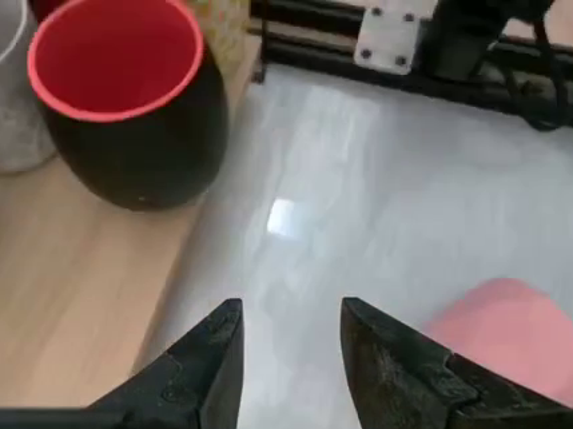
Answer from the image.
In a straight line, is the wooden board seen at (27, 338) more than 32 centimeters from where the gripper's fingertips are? Nope
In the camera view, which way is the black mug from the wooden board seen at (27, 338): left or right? Right
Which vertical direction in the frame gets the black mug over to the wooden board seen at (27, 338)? Down
